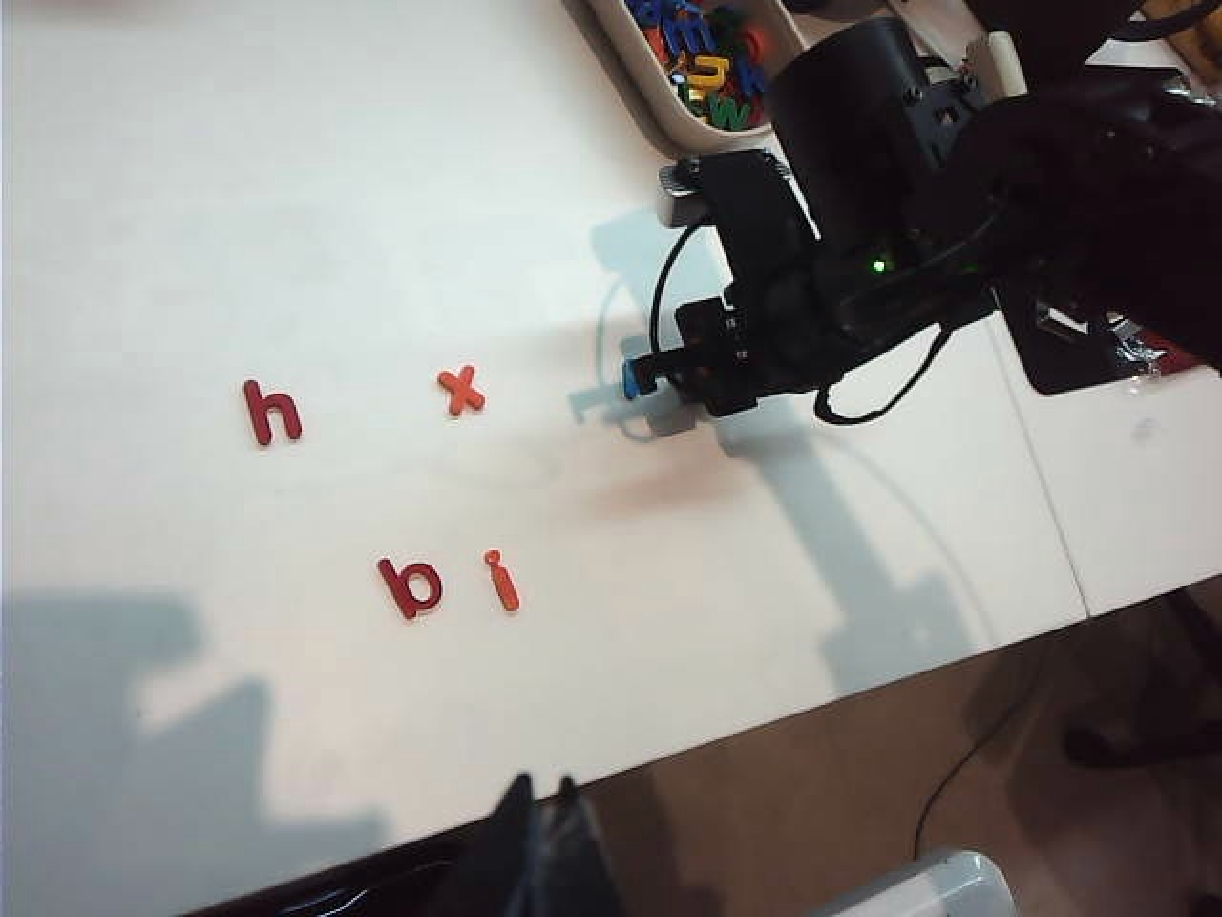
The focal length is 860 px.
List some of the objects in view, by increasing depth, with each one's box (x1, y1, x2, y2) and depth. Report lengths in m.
- red letter b: [378, 558, 443, 621]; 0.423 m
- red letter i: [485, 550, 519, 611]; 0.443 m
- red letter x: [437, 365, 485, 416]; 0.461 m

